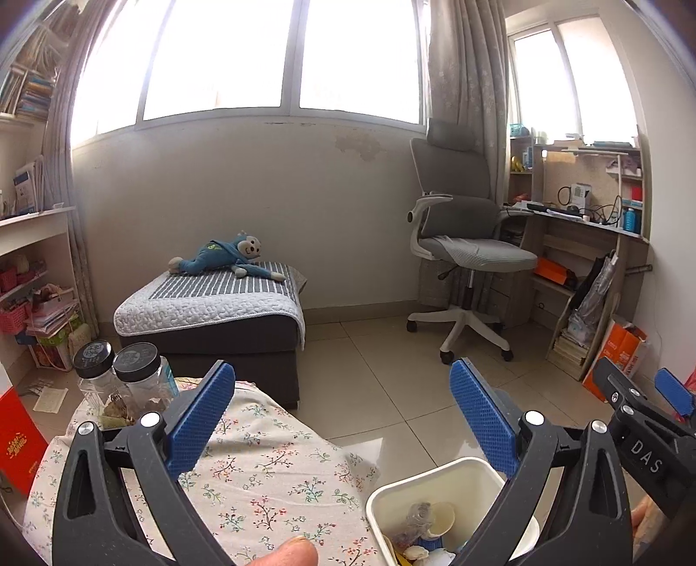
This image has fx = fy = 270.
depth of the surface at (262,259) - 1.23m
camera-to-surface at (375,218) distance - 1.33m
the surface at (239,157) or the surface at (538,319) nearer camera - The surface at (239,157)
